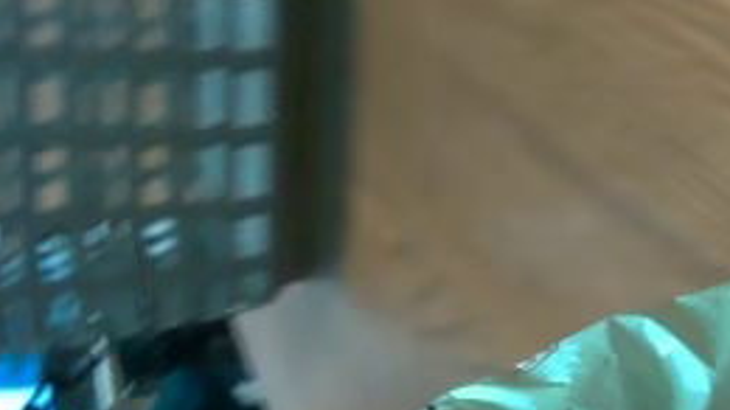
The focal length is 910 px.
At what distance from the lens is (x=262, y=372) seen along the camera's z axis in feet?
2.26

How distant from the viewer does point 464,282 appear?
35.1cm

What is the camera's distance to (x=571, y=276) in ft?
0.91

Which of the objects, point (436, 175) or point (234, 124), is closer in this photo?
point (436, 175)

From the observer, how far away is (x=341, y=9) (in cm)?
47.6

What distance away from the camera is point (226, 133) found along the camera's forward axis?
454 mm

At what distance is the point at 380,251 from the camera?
44.3 cm

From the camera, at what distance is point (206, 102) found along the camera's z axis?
0.45 metres

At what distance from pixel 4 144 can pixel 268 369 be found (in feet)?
0.99

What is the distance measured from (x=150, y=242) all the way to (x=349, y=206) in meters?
0.10

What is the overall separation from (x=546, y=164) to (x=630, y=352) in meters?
0.19

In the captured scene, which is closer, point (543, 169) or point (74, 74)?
point (543, 169)

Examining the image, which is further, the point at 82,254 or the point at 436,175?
the point at 82,254

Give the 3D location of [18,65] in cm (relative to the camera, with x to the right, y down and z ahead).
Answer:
(-14.4, -5.8, 41.2)

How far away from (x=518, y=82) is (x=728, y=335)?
0.21 meters

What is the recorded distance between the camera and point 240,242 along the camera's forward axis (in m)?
0.47

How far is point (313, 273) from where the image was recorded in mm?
515

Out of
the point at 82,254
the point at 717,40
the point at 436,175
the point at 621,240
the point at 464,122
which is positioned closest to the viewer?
the point at 717,40

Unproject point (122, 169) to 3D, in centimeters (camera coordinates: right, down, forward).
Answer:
(-10.9, -1.5, 43.8)

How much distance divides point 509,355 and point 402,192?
0.12 metres

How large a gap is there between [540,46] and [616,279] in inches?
3.36

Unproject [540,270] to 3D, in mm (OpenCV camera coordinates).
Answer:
(58, 22, 295)

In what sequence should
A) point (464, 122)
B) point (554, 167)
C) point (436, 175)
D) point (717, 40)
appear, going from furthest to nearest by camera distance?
point (436, 175)
point (464, 122)
point (554, 167)
point (717, 40)
